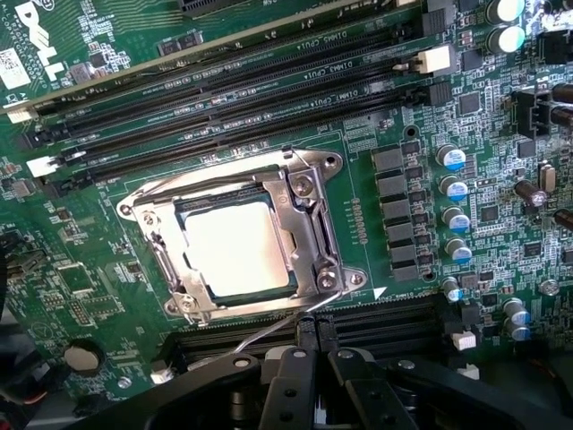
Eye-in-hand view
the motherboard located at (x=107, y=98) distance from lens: 0.139 meters
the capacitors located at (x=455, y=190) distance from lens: 0.134 meters
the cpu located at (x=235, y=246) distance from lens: 0.155 meters
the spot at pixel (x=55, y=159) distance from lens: 0.138 meters
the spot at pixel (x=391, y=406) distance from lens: 0.076 meters
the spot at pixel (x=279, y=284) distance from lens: 0.161 meters
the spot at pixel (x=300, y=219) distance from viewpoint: 0.147 meters
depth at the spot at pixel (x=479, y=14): 0.118 meters
